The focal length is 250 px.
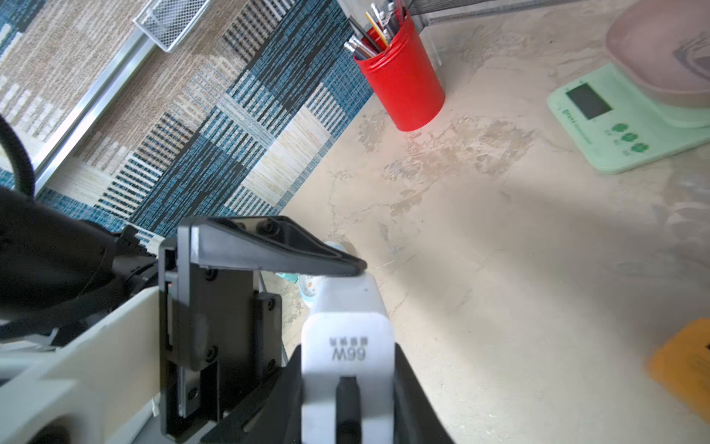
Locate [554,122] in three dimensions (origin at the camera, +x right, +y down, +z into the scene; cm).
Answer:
(26.6, -11.8, 32.5)

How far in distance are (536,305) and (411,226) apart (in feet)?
0.59

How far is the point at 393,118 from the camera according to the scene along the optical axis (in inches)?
19.23

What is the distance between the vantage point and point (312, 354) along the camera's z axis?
0.08 m

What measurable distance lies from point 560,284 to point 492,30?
46.9 cm

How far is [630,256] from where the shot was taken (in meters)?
0.23

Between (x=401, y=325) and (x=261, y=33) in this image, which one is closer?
(x=401, y=325)

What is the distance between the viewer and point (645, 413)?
0.606 ft

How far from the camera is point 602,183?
0.864 feet

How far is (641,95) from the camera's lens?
0.849 feet

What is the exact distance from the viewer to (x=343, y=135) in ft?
2.13

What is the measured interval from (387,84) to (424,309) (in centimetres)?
33.9

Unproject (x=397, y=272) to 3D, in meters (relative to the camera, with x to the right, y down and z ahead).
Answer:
(0.069, 0.072, 0.366)

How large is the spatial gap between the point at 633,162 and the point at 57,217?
17.69 inches

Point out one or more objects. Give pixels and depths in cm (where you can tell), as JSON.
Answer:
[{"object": "white charger block", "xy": [347, 346], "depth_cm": 8.0}, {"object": "electronic scale", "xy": [615, 126], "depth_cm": 26.1}, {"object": "orange power strip", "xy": [683, 366]}]

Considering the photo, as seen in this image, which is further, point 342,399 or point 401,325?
point 401,325

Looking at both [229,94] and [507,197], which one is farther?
[229,94]

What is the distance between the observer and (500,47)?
44.6 centimetres
